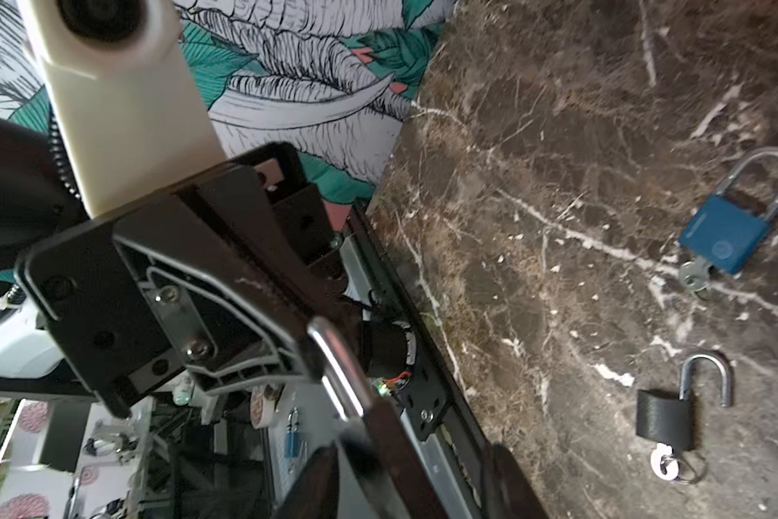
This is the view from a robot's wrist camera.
Q1. Making a two-panel strip of the dark metal padlock at (395, 469) and the small black padlock at (666, 417) arranged as they are in the photo, which panel goes on the right, the small black padlock at (666, 417) or the dark metal padlock at (395, 469)?
A1. The small black padlock

Q2. If the wrist rolled 180 degrees so the camera is upside down, would the dark metal padlock at (395, 469) show up to the right or left of the small black padlock at (666, 417)?
A2. Right

Q3. Should the photographer's focus distance for the closed blue padlock at (726, 230) be set nearer or farther compared with that for the dark metal padlock at (395, 469)?
A3. Farther

Q4. With only the camera's flash lighting them and equally reflective surfaces, which should I tell someone will look dimmer, the dark metal padlock at (395, 469) or the small black padlock at (666, 417)?
A4. The small black padlock

Q5. Calling sorted(objects, key=lambda o: o.y) on pixel coordinates with y pointing down, which is last, the small black padlock at (666, 417) or the closed blue padlock at (726, 230)?
A5. The small black padlock

